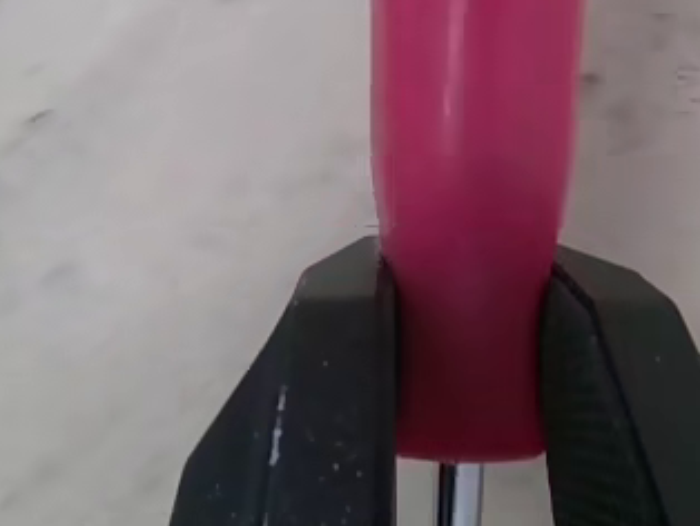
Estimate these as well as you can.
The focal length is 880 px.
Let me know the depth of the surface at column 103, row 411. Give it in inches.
5.8in
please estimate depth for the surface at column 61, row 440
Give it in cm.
15.1cm
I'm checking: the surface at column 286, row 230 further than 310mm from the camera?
Nope
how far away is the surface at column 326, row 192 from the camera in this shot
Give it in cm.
13.3cm
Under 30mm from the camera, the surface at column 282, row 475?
Nope
